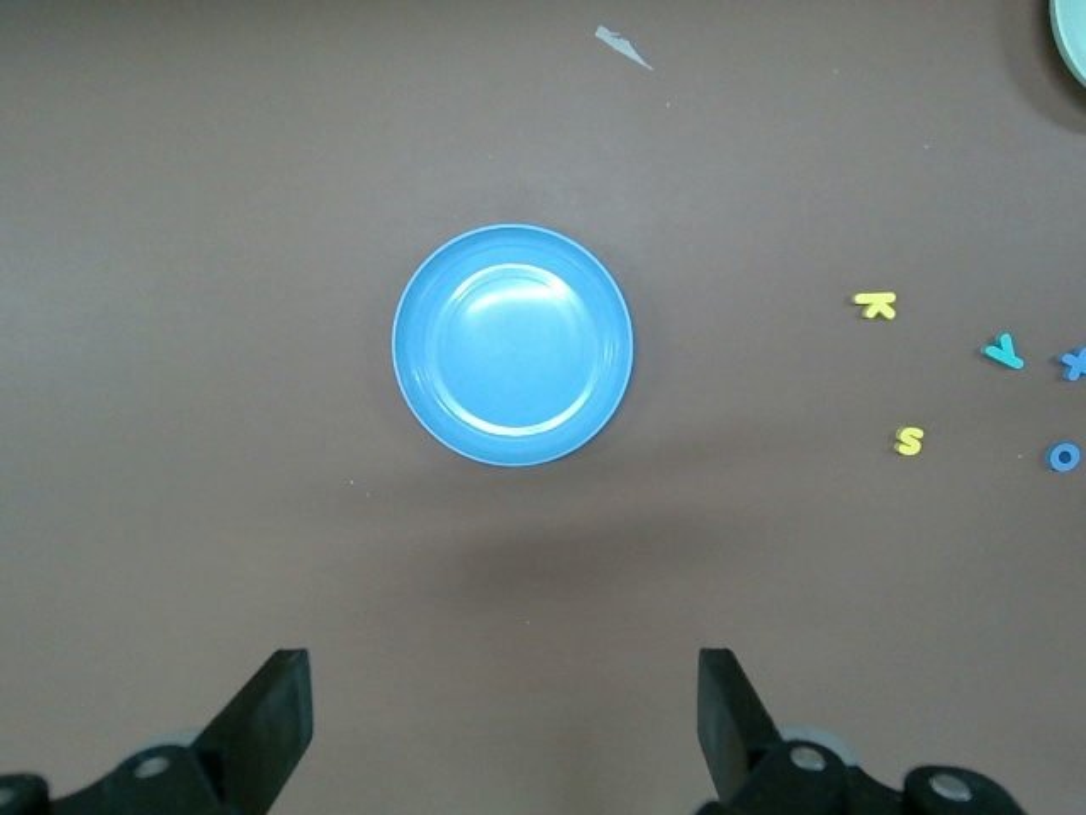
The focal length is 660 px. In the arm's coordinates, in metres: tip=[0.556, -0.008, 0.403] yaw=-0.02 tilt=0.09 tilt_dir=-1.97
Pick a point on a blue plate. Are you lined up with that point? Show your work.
Blue plate: pixel (511, 343)
Going straight down, the gripper lands at: (551, 408)
Gap right in the picture ≈ -0.032 m
Gap up in the picture ≈ 0.055 m
Picture right, in the arm's axes = (cos(yaw), sin(yaw)) = (cos(-0.02), sin(-0.02)) = (1.000, -0.020)
Picture up, in the arm's axes = (-sin(yaw), cos(yaw)) = (0.020, 1.000)
Move = gap right × picture right + gap up × picture up = -0.032 × (1.000, -0.020) + 0.055 × (0.020, 1.000) = (-0.031, 0.056) m
Target = tip + move = (0.556, -0.008) + (-0.031, 0.056) = (0.525, 0.048) m
Length of the move = √((-0.031)² + 0.056²) = 0.064 m
Lined up (within 0.02 m)? 0.064 ≥ 0.02, so no
